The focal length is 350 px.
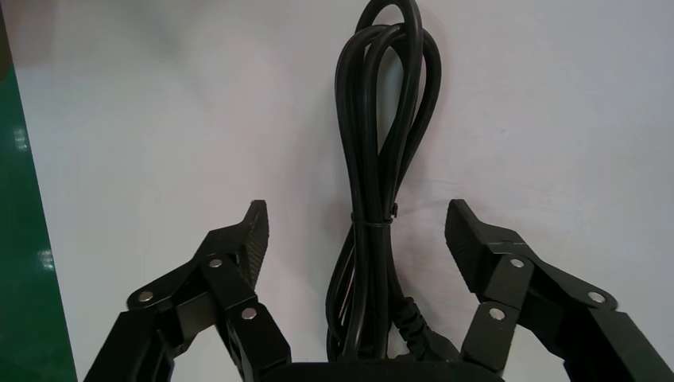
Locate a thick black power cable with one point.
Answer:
(373, 150)

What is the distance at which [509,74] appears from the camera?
6.10 inches

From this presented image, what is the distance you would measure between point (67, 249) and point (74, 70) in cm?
15.4

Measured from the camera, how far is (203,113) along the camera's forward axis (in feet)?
0.716

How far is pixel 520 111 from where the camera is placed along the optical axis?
0.157 m

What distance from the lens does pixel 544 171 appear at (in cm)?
15.9

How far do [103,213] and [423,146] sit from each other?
0.830 feet

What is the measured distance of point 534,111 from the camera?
15.5 centimetres

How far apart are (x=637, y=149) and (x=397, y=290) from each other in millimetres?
123

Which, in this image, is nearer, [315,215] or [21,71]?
[315,215]

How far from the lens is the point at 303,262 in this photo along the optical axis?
216 millimetres

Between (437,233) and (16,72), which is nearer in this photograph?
(437,233)

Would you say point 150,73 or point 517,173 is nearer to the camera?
point 517,173

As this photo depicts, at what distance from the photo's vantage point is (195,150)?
0.744ft

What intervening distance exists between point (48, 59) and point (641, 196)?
381mm

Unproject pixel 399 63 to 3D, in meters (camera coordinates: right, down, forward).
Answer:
(0.029, -0.063, 0.165)

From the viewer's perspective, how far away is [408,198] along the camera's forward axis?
184 mm

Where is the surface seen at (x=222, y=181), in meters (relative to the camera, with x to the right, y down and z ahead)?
(-0.075, -0.009, 0.225)
